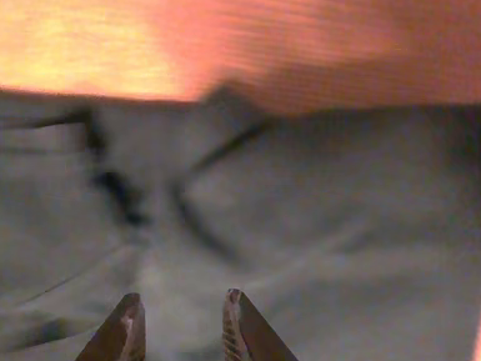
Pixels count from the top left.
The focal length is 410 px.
required lateral move for the garment near (x=16, y=215):
left
forward gap from the fingertips along the gripper's pointing direction to the garment near (x=16, y=215):
0.13m
